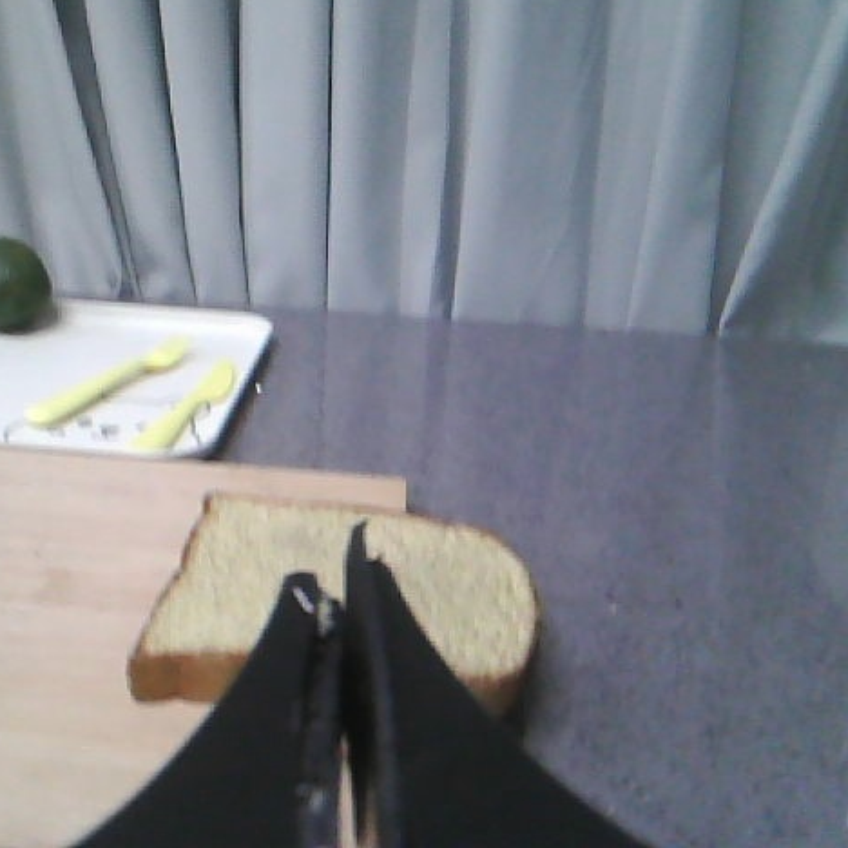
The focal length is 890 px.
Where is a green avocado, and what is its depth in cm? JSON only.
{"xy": [4, 281], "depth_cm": 67.4}
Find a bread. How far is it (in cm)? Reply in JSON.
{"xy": [466, 586], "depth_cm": 34.5}
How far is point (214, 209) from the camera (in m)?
0.787
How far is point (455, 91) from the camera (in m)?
0.735
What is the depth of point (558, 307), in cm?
78.1
